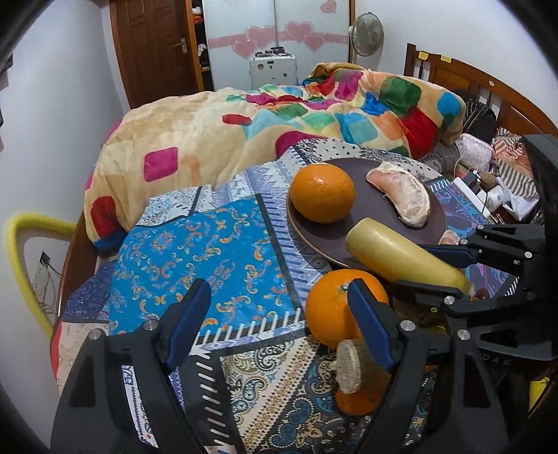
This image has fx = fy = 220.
The estimated depth of the blue-patterned cloth at (227, 246) from the camera is 22.6 cm.
Side to side, the width of the big round orange at (322, 191) is about 6.5 cm.
Of the colourful quilt at (169, 144) and the dark brown round plate at (326, 238), the one with the larger depth is the colourful quilt.
